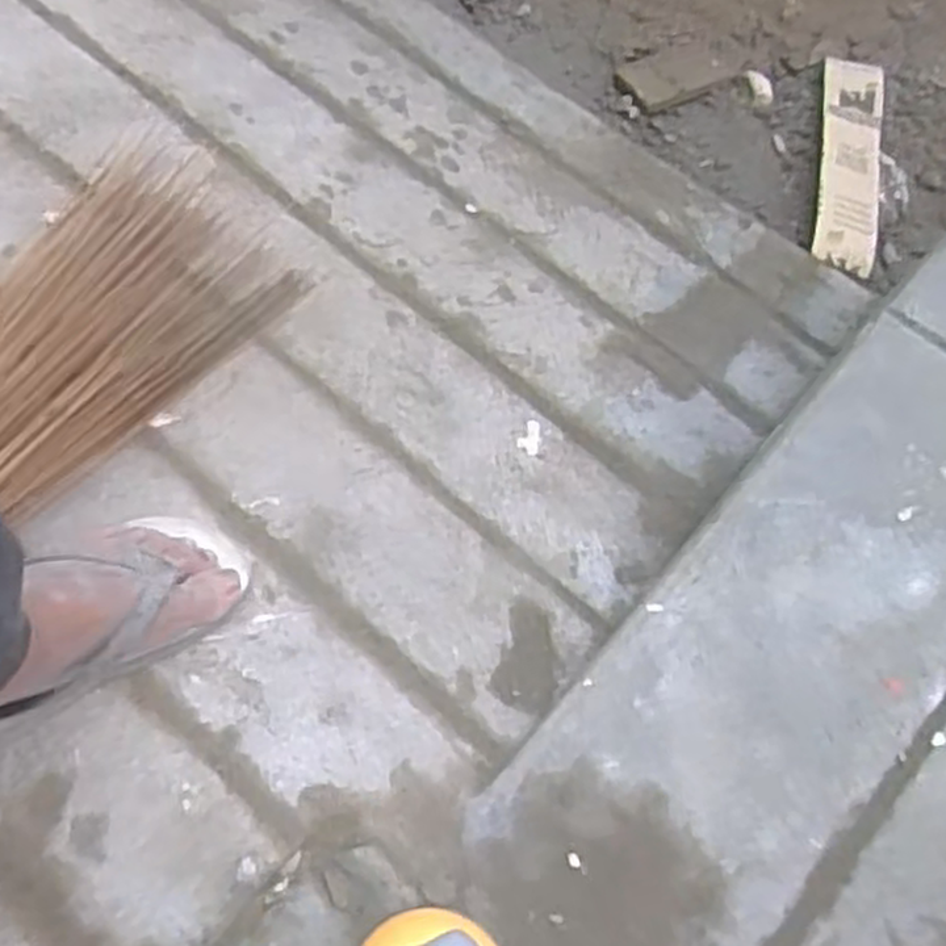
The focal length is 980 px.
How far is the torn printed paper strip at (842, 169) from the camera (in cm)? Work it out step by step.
Edges: (857, 62), (842, 270)
Physical size ≈ 22.1 cm
Size in the image = √((857 − 842)² + (270 − 62)²) = 209 px
Depth = focal length × physical size ÷ size in the image = 980 × 22.1 ÷ 209 = 103.6 cm
